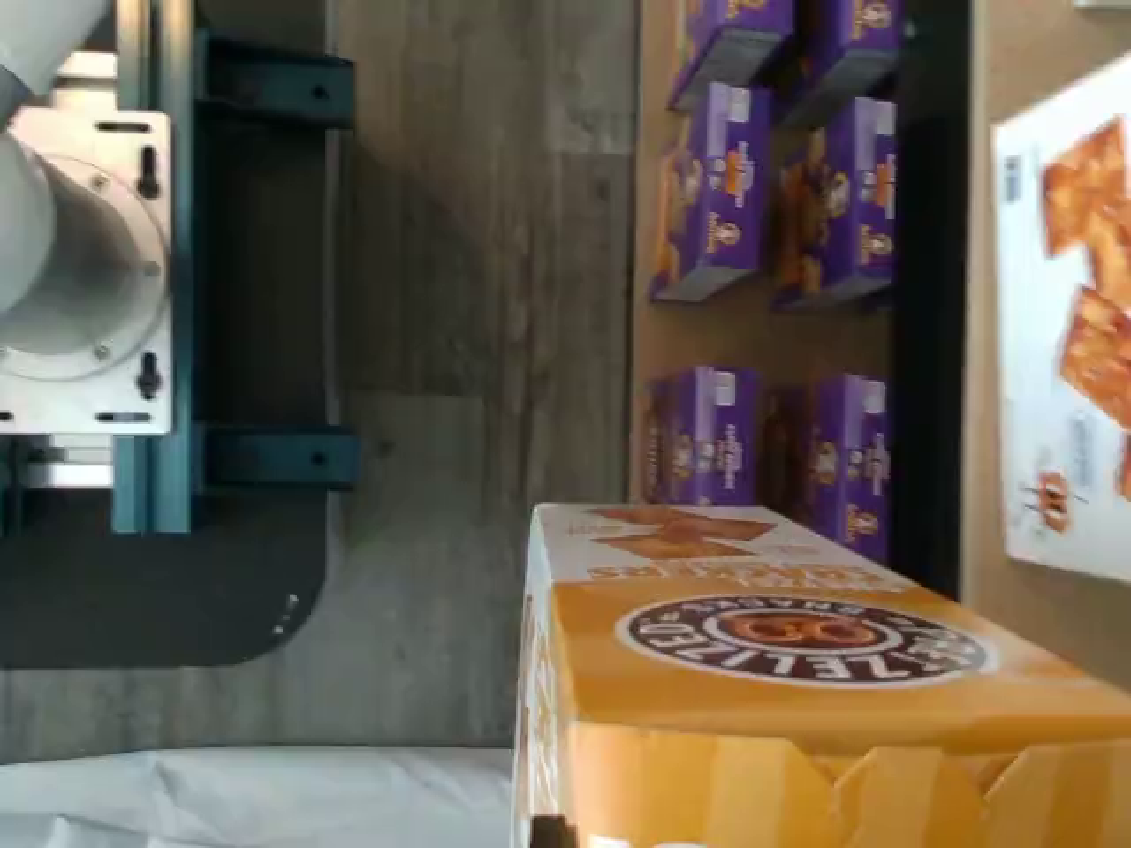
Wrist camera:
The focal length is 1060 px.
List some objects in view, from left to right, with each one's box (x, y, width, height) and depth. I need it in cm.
- white plastic sheet: [0, 749, 511, 99]; 100.0 cm
- cardboard box: [652, 83, 118, 219]; 81.4 cm
- purple snack box: [666, 367, 94, 138]; 81.0 cm
- cardboard box: [776, 0, 127, 129]; 84.5 cm
- cardboard box: [776, 97, 120, 210]; 85.8 cm
- purple snack box: [809, 375, 82, 189]; 82.5 cm
- cardboard box: [995, 57, 136, 524]; 31.4 cm

